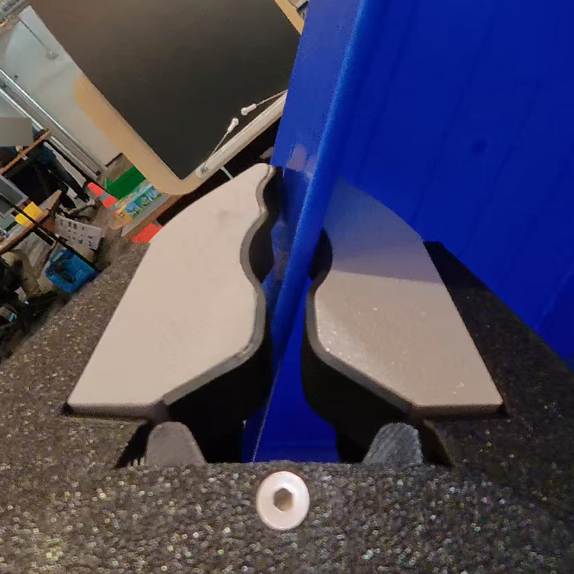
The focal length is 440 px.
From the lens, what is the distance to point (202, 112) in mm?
625

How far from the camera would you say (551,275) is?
0.241 m

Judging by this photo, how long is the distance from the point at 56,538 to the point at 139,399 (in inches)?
0.75

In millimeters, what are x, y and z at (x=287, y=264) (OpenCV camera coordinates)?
(0, -6, 100)

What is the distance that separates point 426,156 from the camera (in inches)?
7.37

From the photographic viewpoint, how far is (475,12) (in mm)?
156

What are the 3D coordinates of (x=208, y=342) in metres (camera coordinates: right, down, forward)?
(-0.013, 0.008, 0.076)

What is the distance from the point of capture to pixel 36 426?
0.066m

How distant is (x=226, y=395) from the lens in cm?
7.4

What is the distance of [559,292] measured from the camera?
250 mm

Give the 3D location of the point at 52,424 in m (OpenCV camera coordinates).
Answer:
(-0.033, 0.018, 0.066)

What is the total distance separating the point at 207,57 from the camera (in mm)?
602

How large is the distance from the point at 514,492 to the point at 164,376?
0.049m

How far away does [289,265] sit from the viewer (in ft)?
0.325
